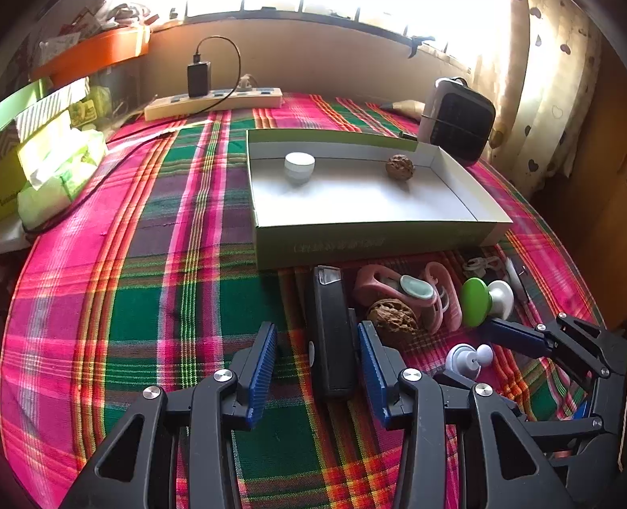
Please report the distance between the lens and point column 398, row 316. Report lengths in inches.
approx. 5 in

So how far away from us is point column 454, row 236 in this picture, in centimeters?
approx. 17 cm

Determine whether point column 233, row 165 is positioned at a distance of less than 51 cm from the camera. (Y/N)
Y

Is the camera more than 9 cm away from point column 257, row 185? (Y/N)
Y

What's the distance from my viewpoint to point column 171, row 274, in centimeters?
approx. 14 cm

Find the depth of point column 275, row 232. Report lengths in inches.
approx. 5 in

